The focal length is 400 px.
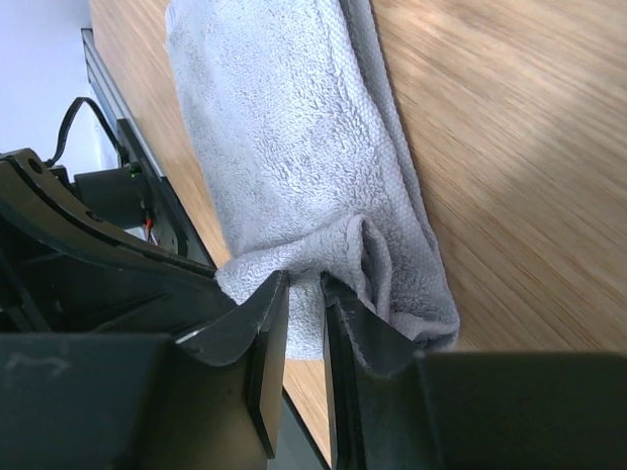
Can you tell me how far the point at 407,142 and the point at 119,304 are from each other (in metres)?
0.141

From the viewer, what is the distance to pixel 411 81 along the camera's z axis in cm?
11.2

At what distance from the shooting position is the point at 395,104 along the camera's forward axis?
0.390 ft

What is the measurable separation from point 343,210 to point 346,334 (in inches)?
2.38

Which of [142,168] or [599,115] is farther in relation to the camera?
[142,168]

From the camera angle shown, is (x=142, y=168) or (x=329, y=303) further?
(x=142, y=168)

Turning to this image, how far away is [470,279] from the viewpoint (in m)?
0.111

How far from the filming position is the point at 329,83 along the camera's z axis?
5.24 inches

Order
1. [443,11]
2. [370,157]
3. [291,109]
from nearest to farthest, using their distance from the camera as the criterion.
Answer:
[443,11] < [370,157] < [291,109]

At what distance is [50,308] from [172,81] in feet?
0.609

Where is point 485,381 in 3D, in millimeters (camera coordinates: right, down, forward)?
(14, 12, 33)

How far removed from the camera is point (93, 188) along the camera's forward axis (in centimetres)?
36.2

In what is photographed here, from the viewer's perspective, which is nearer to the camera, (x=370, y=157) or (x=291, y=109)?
(x=370, y=157)

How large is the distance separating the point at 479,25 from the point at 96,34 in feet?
1.722

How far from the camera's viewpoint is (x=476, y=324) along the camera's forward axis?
0.372ft

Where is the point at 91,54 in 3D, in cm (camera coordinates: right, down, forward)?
(-30.3, -24.7, 53.1)

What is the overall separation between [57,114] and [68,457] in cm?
71.8

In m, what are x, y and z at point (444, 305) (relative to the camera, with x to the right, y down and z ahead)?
(0.039, 0.021, 0.118)

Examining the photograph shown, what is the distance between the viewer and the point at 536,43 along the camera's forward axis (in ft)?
0.272

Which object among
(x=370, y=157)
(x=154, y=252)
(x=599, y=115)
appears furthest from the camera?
(x=154, y=252)

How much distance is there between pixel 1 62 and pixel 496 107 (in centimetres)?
66.1

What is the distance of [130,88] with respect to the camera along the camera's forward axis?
1.290 feet

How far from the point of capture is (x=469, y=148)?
0.102 metres
